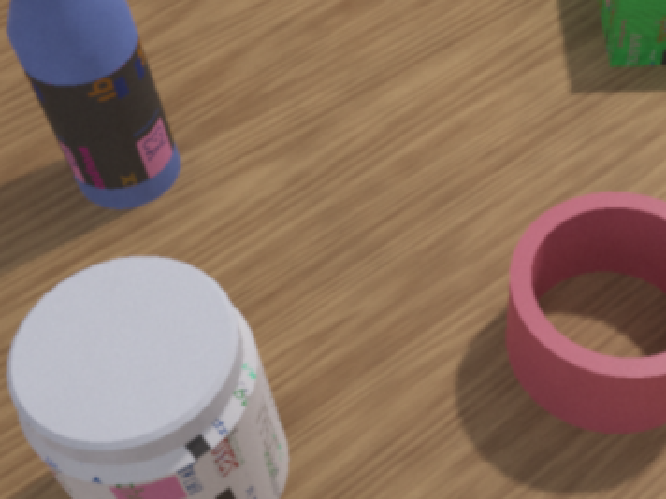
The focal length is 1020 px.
Operator: What is the depth separation between the jar at (150,408) and the bottle at (85,64), the farther of the two, in millimeters? No need to be exact.
Robot: Relative to the jar at (150,408), the bottle at (85,64) is further back by 116 mm.
Operator: Could you estimate how far the spot at (53,109) is from the camera, in millimeters? No need to be exact.
Robot: Along the camera's viewing axis, the spot at (53,109) is 470 mm out.
Operator: Any idea how far the spot at (53,109) is from the bottle at (85,64), in millimeters? No need to be exact.
Robot: The distance from the spot at (53,109) to the bottle at (85,64) is 35 mm.
Operator: Is it the case that the spot at (283,385) is closer to the camera than the spot at (152,38)?
Robot: yes
